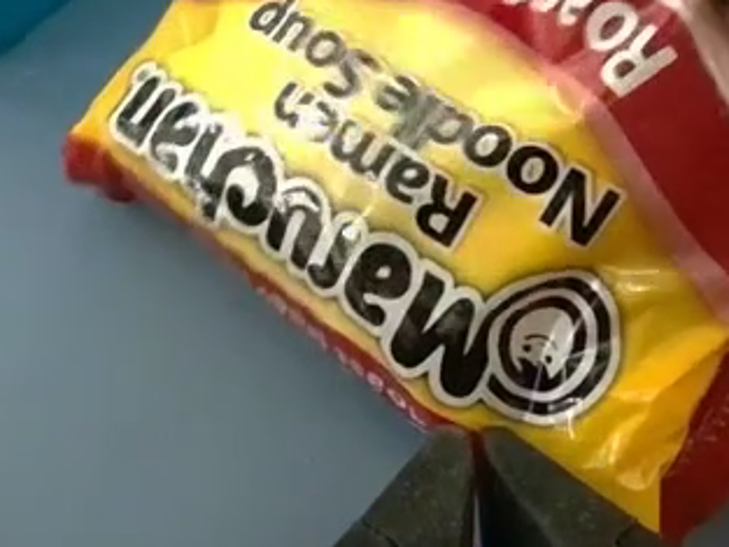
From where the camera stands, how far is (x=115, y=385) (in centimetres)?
14.4

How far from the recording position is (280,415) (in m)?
0.135

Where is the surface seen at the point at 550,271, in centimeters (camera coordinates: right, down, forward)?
(2.5, 0.0, 10.0)

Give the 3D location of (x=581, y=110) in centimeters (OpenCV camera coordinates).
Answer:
(2.8, -2.1, 9.9)

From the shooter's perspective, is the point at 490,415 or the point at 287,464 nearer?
the point at 490,415

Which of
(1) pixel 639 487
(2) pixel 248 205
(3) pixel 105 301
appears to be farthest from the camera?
(3) pixel 105 301

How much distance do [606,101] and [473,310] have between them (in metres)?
0.032

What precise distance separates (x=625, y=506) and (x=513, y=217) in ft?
0.136

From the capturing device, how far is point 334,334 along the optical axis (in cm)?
11.4

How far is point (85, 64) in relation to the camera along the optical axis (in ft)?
0.611

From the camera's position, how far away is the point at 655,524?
0.325 feet

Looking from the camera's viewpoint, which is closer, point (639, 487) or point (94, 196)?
point (639, 487)

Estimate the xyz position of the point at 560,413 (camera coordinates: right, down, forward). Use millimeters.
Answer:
(26, 19, 99)

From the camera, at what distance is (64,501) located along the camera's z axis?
0.440 feet

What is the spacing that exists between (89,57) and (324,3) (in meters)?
0.088

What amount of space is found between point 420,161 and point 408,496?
0.160 feet

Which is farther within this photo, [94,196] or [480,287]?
[94,196]

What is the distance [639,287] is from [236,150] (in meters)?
0.064

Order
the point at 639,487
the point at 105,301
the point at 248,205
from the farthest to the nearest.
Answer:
the point at 105,301 > the point at 248,205 > the point at 639,487

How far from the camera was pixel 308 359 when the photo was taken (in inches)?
5.50

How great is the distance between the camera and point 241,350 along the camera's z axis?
0.143 meters

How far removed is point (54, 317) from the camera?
153 millimetres

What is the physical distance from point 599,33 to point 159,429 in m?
0.099
